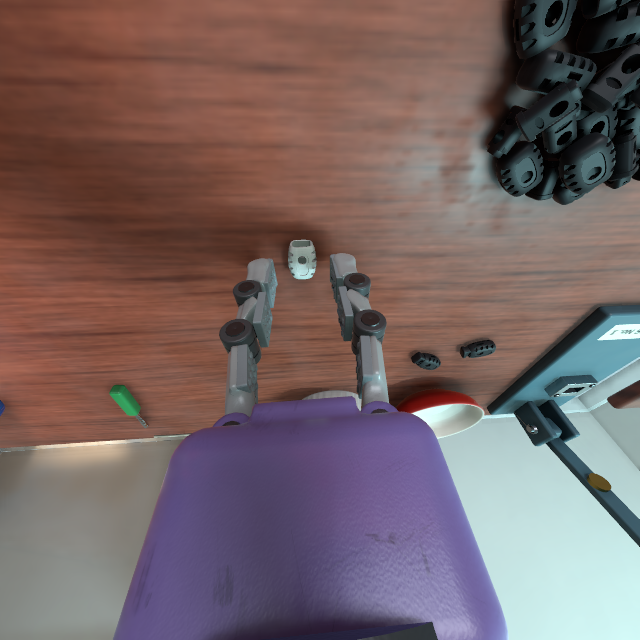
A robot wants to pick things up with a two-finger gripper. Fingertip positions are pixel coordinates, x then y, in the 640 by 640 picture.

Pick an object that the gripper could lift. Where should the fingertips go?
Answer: [[269, 258], [332, 254]]

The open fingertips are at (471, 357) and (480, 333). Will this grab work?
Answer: Yes

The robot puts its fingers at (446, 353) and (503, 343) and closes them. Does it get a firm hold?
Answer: Yes

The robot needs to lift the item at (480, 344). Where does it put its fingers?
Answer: [[443, 341], [499, 353]]

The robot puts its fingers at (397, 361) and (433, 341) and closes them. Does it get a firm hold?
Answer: No

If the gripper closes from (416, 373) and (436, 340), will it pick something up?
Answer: Yes

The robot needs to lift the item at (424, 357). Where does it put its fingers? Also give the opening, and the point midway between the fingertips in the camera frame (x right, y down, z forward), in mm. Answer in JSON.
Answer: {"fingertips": [[410, 367], [440, 346]], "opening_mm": 38, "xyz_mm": [100, 36, 234]}

